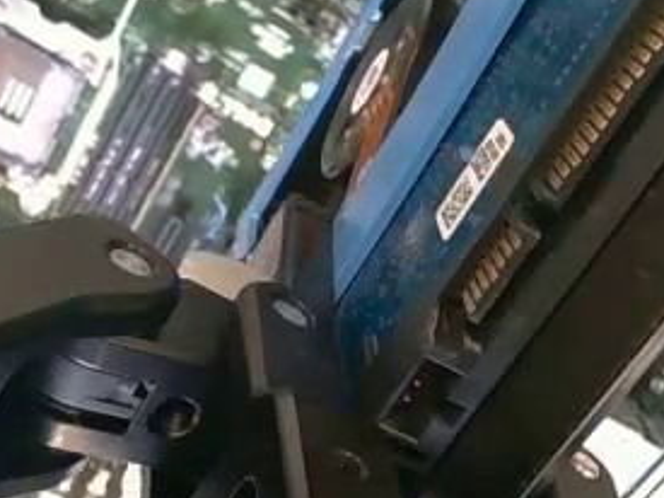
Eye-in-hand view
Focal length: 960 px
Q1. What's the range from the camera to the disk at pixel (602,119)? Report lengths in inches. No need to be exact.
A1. ~4 inches

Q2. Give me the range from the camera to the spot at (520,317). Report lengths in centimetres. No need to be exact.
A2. ~10 centimetres

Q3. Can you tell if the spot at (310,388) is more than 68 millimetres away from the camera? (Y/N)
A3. Y

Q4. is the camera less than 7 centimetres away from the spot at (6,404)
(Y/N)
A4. N

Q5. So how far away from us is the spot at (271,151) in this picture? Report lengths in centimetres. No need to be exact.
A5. ~49 centimetres

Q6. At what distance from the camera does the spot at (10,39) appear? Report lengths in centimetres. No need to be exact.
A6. ~46 centimetres

